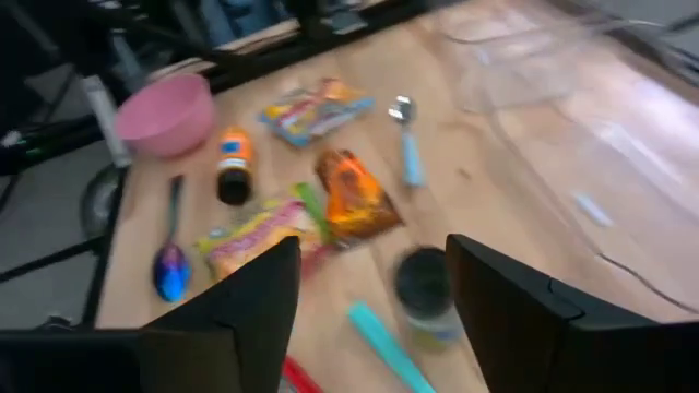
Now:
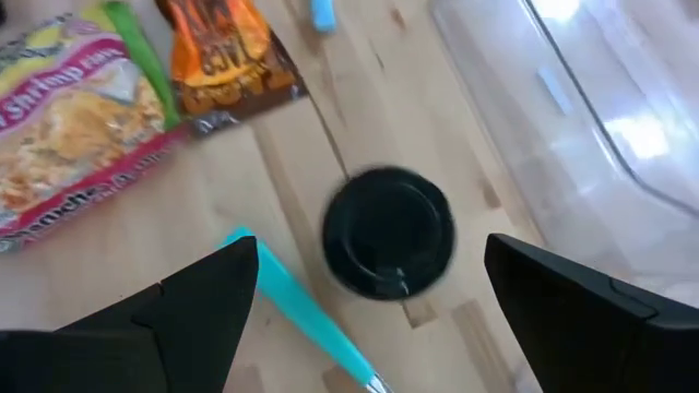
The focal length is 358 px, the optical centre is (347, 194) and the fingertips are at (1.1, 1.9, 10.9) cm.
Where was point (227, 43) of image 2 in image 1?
[356, 197]
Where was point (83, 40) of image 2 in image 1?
[286, 202]
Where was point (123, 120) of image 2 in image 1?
[303, 240]
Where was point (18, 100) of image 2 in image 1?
[259, 233]
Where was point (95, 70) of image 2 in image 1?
[291, 216]
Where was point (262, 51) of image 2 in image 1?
[377, 201]
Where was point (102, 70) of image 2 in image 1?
[294, 216]
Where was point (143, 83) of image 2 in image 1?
[312, 221]
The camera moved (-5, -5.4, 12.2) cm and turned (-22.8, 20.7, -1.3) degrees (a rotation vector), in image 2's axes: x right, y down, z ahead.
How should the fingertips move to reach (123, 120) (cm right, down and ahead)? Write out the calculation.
In image 1: (303, 240)
Lens distortion: small
Without the rotation = (303, 240) rotated by (22.8, -20.7, 1.3) degrees = (154, 87)
Shift in y = 87 - 120 = -33 px
Pixels from centre = 87 - 194 = -107 px
Depth = (focal length * move down - pixels from centre * move ahead) / shift = (358 * (-5.4) - (-107) * 12.2) / (-33) = (-1933.2 - (-1305.4)) / (-33) = -627.8 / (-33) = 19.0 cm
Right of the camera = (x - centre x) * depth / focal length = (123 - 347) * 19.0 / 358 = -11.9 cm
Down from the camera = (y - centre y) * depth / focal length = (120 - 194) * 19.0 / 358 = -3.9 cm
From the fingertips = (right, down, depth) - fingertips = (-11.9, -3.9, 19.0) - (1.1, 1.9, 10.9) = (-13.0, -5.8, 8.1) cm
Between the fingers? no
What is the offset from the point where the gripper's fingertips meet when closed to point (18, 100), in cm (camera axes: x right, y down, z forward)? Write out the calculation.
In image 1: (259, 233)
Lens distortion: small
Without the rotation = (259, 233) rotated by (22.8, -20.7, 1.3) degrees = (92, 75)
Shift in x = 92 - 18 = 74 px
Pixels from centre = 92 - 347 = -255 px
Depth = (focal length * move right - pixels from centre * move ahead) / shift = (358 * (-5) - (-255) * 12.2) / 74 = (-1790 - (-3111)) / 74 = 1321 / 74 = 17.9 cm
Right of the camera ~ -16.7 cm
Down from the camera ~ -4.7 cm
From the fingertips = (right, down, depth) - fingertips = (-16.7, -4.7, 17.9) - (1.1, 1.9, 10.9) = (-17.8, -6.6, 7.0) cm
Between the fingers? no
